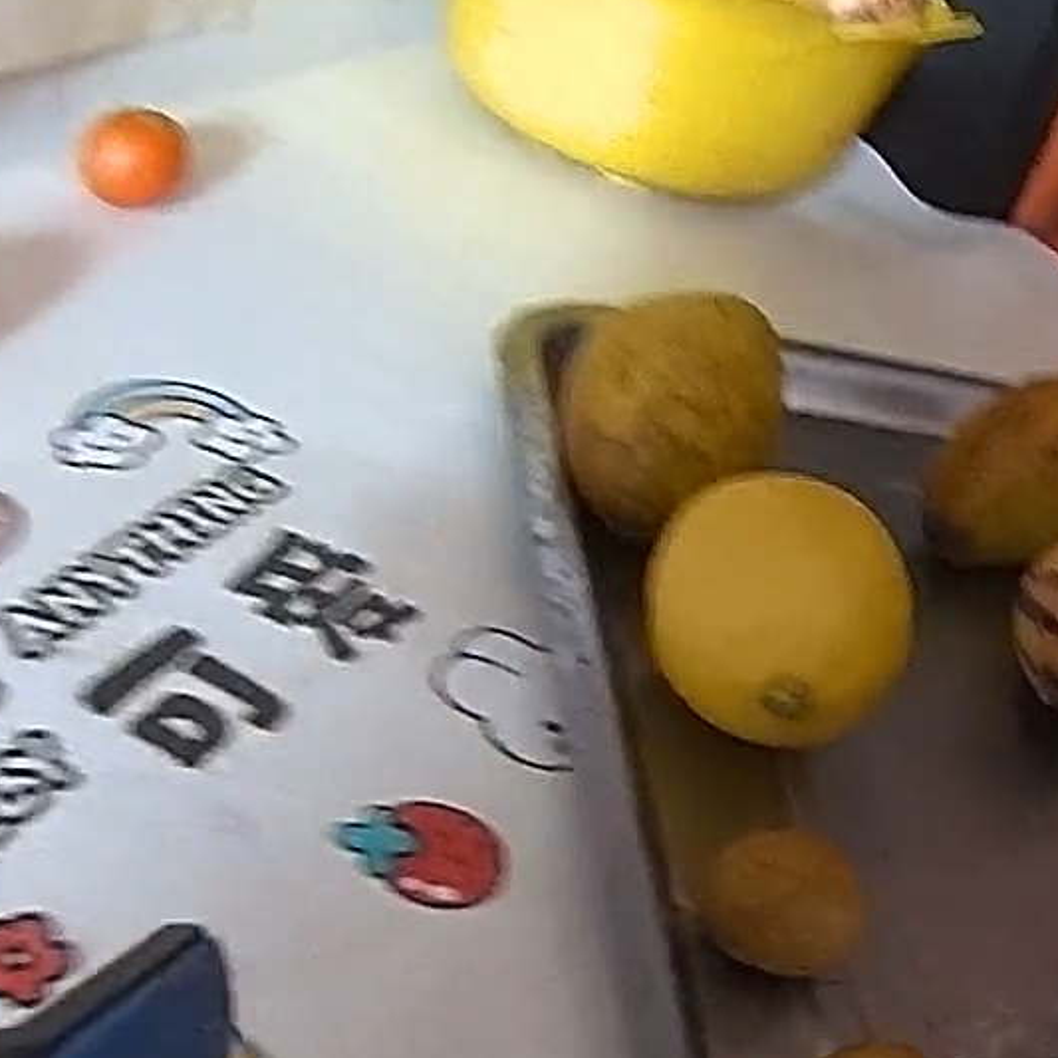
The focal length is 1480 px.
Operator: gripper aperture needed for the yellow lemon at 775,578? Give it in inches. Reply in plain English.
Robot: The breadth of the yellow lemon at 775,578 is about 2.3 inches.
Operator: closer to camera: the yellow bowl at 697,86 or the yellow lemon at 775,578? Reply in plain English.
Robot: Between the yellow bowl at 697,86 and the yellow lemon at 775,578, the one closer to the camera is the yellow lemon.
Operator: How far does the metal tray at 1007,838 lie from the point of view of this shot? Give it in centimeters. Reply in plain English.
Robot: From where the picture was taken, the metal tray at 1007,838 is about 32.5 centimeters away.
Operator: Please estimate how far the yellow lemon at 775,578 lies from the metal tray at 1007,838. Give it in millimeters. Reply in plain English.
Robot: The yellow lemon at 775,578 and the metal tray at 1007,838 are 86 millimeters apart.
